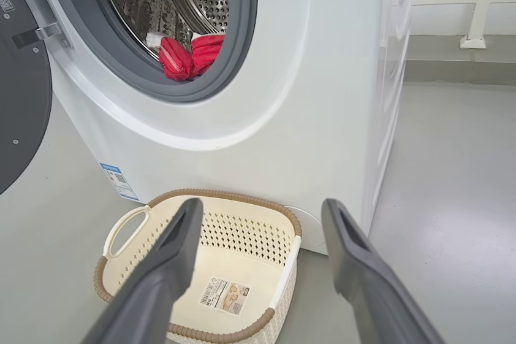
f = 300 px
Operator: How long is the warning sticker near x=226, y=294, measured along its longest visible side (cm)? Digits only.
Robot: 7.1
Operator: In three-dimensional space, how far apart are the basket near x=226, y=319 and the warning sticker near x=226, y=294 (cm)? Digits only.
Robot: 4.0
